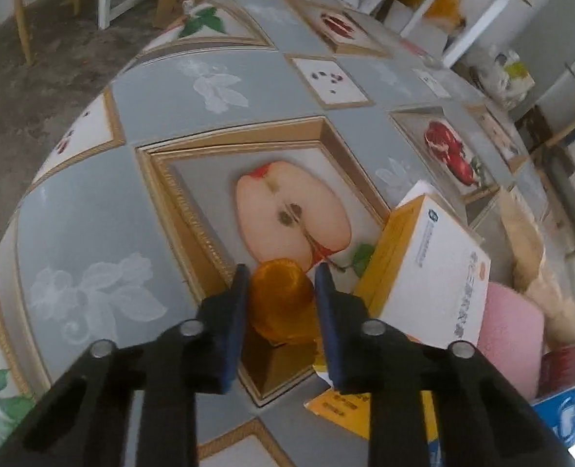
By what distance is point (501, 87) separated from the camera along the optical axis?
3.643ft

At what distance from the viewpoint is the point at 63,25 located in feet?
2.22

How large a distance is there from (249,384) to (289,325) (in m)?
0.03

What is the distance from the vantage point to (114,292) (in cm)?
10.6

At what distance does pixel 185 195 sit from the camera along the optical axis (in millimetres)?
136

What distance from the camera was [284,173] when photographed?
0.546 feet

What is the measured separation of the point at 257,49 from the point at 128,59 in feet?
2.68

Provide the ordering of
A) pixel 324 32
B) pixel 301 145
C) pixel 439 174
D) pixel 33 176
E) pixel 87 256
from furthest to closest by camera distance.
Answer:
pixel 33 176 → pixel 324 32 → pixel 439 174 → pixel 301 145 → pixel 87 256

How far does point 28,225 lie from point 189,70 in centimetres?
13.8

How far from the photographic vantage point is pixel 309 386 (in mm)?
124

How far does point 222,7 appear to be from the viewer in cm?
22.1

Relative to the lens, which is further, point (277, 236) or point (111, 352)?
point (277, 236)

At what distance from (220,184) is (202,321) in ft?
0.27

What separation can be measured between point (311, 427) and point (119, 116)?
0.18 metres

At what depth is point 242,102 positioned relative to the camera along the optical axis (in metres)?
0.17

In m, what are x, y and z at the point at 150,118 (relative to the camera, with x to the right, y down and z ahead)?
(-0.076, -0.061, 0.143)

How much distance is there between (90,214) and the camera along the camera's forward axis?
112 mm

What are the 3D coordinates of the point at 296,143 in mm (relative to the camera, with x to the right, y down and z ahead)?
(5, -56, 180)

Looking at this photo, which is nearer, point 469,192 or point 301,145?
point 301,145

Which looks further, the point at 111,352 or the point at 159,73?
the point at 159,73

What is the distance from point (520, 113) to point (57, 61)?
2.10m

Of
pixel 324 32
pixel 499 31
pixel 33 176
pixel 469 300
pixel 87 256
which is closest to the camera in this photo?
pixel 87 256

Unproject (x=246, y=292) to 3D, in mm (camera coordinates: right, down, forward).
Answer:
(-15, 22, 110)
